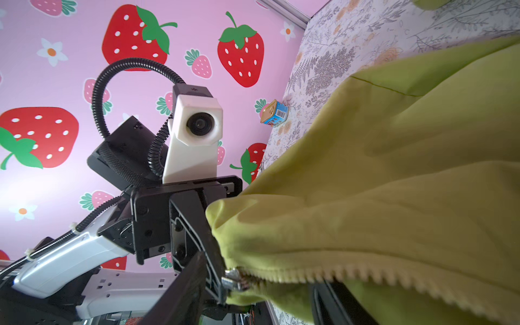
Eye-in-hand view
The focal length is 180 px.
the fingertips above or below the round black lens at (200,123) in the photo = below
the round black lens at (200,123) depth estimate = 0.143m
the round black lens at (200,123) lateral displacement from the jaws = left by 0.042m
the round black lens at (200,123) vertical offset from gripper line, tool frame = up by 0.046m
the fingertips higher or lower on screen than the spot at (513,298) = higher
